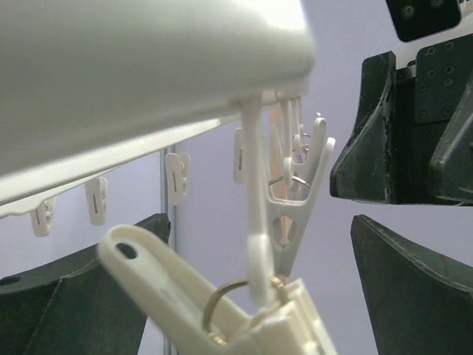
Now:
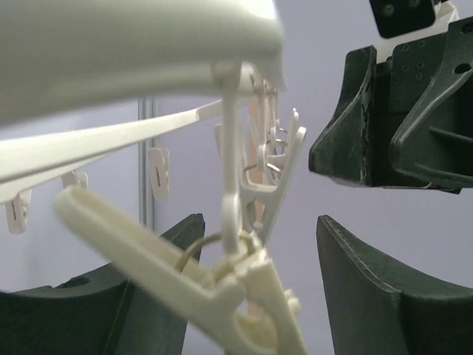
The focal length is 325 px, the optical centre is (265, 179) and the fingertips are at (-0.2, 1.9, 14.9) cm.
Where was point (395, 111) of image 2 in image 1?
[421, 121]
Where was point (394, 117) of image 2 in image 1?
[419, 127]
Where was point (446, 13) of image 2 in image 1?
[471, 12]
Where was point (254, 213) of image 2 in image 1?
[280, 230]
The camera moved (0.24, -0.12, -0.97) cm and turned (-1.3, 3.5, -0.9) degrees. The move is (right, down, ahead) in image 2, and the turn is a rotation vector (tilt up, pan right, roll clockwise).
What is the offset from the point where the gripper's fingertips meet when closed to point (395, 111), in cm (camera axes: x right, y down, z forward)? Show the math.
Same point in image 1: (421, 121)
Lens distortion: small
Corrected for the turn = (421, 121) rotated by (1.3, -3.5, 0.9) degrees = (399, 117)
Disparity in y = 117 - 111 = 6 px, too small to triangulate
Estimated depth: about 22.0 cm
Right of the camera = (x - centre x) * depth / focal length = (395 - 265) * 22.0 / 325 = 8.8 cm
Down from the camera = (y - centre y) * depth / focal length = (111 - 179) * 22.0 / 325 = -4.6 cm
Offset = (right, down, depth) - fingertips = (8.8, -4.6, 22.0) - (-0.2, 1.9, 14.9) = (9.0, -6.5, 7.1) cm
Would the fingertips close on that exact spot? no
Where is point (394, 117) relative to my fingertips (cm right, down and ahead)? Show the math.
Same point in image 1: (419, 127)
Lens distortion: small
Corrected for the turn = (419, 127) rotated by (1.3, -3.5, 0.9) degrees = (397, 123)
Disparity in y = 123 - 117 = 6 px, too small to triangulate
Estimated depth: about 22.1 cm
Right of the camera = (x - centre x) * depth / focal length = (394 - 265) * 22.1 / 325 = 8.8 cm
Down from the camera = (y - centre y) * depth / focal length = (117 - 179) * 22.1 / 325 = -4.2 cm
Offset = (right, down, depth) - fingertips = (8.8, -4.2, 22.1) - (-0.2, 1.9, 14.9) = (9.0, -6.1, 7.2) cm
Would the fingertips close on that exact spot? no
